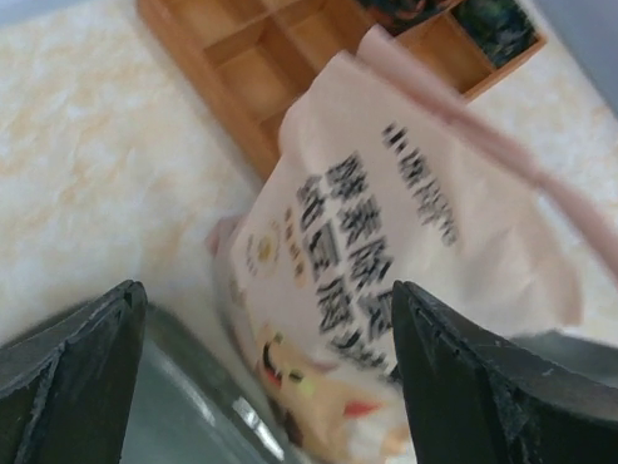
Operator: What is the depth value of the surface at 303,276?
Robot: ~0.32 metres
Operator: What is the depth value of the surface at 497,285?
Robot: ~0.25 metres
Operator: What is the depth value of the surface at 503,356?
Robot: ~0.10 metres
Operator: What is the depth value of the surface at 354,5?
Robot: ~0.53 metres
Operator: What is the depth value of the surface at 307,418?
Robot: ~0.35 metres
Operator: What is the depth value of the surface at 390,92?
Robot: ~0.27 metres
